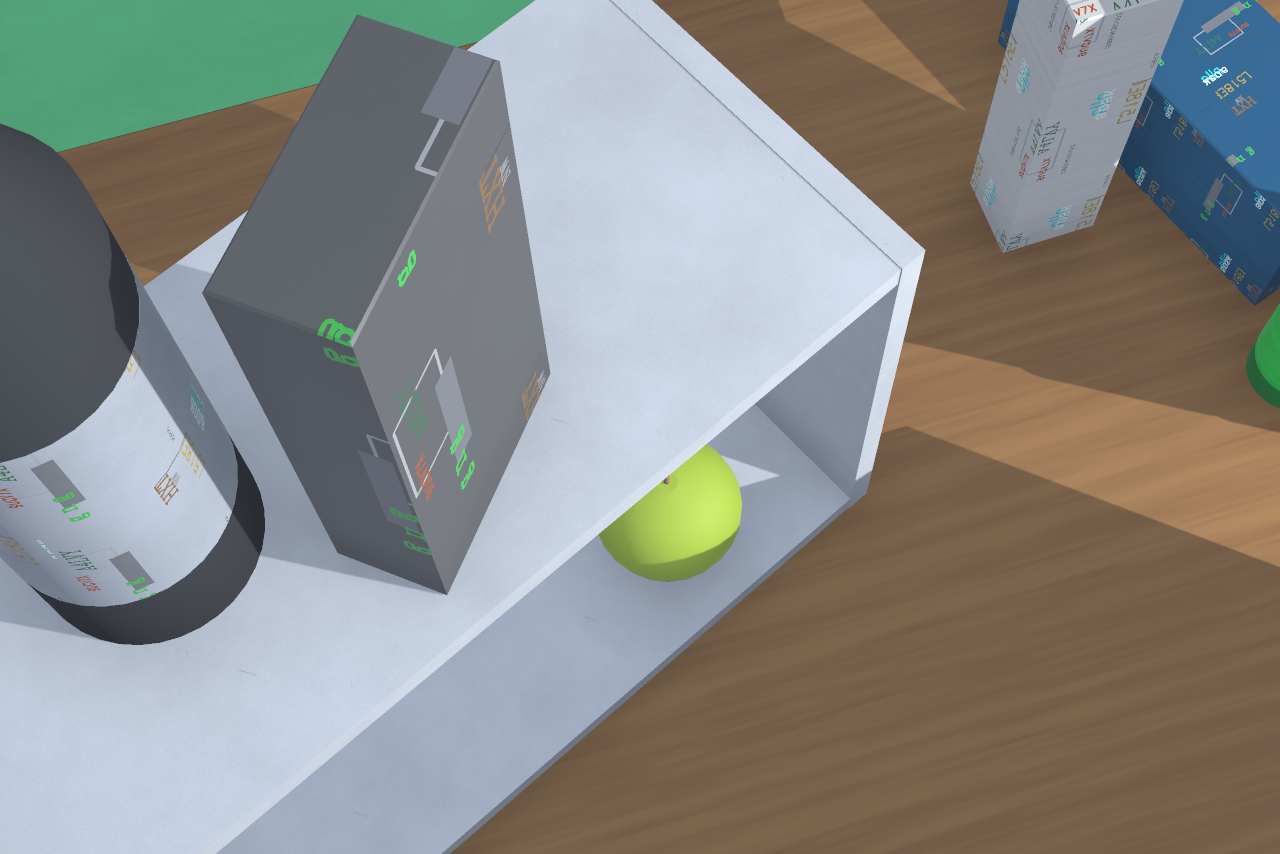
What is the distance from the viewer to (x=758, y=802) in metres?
0.789

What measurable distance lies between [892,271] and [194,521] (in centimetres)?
25.1

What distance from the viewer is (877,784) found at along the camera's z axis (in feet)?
2.596

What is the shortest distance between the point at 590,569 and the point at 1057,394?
23.6cm

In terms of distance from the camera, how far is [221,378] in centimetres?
62.2

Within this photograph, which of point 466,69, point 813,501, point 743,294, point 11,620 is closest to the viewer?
point 466,69

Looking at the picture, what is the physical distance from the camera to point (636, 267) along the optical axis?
63.5cm

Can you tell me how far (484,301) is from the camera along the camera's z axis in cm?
51.3

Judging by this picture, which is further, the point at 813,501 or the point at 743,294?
the point at 813,501

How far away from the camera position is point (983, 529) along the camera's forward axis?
83.7cm

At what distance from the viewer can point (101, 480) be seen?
18.80 inches

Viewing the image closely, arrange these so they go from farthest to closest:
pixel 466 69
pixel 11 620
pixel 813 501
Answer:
pixel 813 501 > pixel 11 620 > pixel 466 69

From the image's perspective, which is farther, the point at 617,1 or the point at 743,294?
the point at 617,1

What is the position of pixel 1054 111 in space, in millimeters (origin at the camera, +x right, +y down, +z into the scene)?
(176, -134, 781)

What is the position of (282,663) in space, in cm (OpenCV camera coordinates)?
(-11.3, 7.5, 58.1)

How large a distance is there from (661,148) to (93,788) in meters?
0.288

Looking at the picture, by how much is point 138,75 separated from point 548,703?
0.825 metres

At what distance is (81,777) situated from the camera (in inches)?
22.38

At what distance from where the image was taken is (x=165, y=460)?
499mm

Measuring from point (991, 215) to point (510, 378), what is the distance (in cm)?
39.4

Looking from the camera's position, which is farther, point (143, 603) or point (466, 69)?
point (143, 603)

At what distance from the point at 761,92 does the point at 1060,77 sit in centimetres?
21.1

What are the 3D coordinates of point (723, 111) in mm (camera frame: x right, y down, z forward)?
(30, -113, 660)
